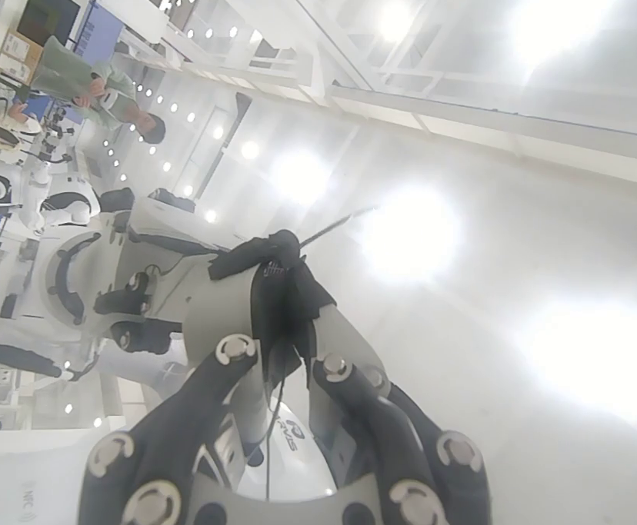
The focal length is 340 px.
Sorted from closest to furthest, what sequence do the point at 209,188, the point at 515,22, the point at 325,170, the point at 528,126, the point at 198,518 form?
the point at 198,518 < the point at 528,126 < the point at 515,22 < the point at 325,170 < the point at 209,188

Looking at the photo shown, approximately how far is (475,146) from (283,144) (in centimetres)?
277.4

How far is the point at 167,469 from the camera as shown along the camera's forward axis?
0.066m

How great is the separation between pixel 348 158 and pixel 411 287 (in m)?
1.691

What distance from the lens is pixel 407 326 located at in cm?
292.4

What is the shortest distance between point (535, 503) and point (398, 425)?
2.654m

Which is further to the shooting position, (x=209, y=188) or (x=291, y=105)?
(x=209, y=188)

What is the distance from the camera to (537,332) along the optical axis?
7.179 feet

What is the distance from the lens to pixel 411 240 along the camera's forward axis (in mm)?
2717

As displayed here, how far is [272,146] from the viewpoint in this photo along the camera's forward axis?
5081 mm

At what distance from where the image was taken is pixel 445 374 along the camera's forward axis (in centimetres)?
259.1

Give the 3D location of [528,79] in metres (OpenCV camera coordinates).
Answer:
(1.554, -1.357, 2.761)

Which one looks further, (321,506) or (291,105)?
(291,105)

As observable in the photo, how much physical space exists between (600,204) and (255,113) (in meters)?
4.763

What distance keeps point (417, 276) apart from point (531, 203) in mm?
935

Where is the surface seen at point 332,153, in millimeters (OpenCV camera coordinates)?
(145, -1255, 4058)

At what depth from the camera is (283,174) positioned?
4.616 meters

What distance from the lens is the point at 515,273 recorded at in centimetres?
246.5

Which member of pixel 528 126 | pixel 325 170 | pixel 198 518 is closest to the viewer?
pixel 198 518

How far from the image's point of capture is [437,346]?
105.81 inches

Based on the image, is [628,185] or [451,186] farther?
[451,186]

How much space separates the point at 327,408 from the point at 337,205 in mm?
3737

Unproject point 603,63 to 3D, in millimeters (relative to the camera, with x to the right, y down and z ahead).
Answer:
(1920, -1344, 2557)
